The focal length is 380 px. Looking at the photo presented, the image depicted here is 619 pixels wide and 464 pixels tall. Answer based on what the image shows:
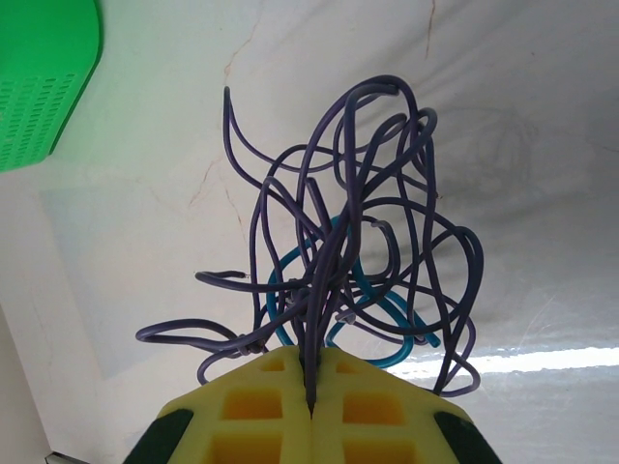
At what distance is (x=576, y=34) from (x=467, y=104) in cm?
3.2

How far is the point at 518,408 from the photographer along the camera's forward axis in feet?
0.433

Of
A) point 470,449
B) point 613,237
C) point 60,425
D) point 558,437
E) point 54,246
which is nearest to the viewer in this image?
point 470,449

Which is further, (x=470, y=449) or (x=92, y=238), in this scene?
(x=92, y=238)

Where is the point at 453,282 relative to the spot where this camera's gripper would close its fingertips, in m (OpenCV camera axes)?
(0.051, -0.015, 0.044)

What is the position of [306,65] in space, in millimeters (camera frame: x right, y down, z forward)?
(-1, -70, 158)

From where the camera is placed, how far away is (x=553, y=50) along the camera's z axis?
10.5 cm

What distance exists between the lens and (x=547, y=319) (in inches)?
4.74

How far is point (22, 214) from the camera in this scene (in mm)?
456

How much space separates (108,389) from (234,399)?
39.9cm

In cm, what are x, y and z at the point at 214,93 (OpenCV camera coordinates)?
(-4.9, -7.2, 19.7)

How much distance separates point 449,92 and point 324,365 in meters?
0.097

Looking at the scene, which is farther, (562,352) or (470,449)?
(562,352)

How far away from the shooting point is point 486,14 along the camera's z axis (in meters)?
0.114

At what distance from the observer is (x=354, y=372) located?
0.077 metres

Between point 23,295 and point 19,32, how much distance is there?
0.458 metres

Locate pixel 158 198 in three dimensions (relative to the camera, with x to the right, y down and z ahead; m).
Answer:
(-0.100, -0.022, 0.253)

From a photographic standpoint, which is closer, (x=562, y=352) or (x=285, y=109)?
(x=562, y=352)

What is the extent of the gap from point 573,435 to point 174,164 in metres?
0.228

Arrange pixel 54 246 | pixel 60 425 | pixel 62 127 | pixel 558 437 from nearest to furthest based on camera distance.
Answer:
pixel 558 437, pixel 62 127, pixel 54 246, pixel 60 425

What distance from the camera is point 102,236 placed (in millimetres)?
323

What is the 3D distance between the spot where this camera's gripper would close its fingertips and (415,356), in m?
0.076

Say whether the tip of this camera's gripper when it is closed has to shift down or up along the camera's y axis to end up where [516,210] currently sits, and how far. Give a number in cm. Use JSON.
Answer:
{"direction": "up", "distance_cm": 4.1}

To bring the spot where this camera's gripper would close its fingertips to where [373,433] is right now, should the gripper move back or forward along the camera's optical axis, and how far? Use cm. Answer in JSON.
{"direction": "back", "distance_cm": 3.5}

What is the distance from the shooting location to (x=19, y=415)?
2.142 ft

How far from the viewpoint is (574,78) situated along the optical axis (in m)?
0.104
